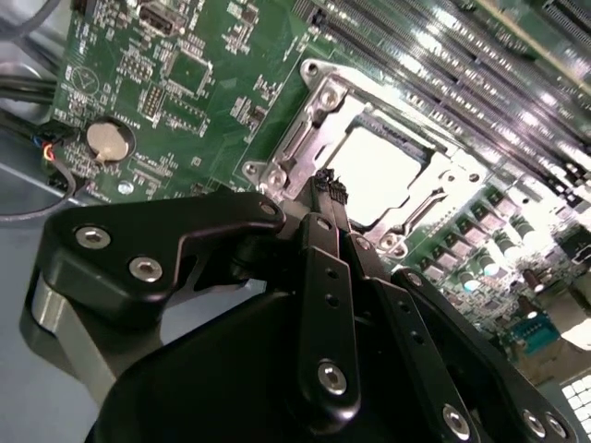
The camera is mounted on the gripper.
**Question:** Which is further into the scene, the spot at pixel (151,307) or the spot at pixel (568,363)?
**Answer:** The spot at pixel (568,363).

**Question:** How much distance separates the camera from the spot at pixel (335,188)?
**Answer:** 15.3 cm.

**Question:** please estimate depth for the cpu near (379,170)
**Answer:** 17.1 cm.

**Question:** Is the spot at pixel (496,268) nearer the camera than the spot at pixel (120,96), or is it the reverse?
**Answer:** The spot at pixel (120,96).

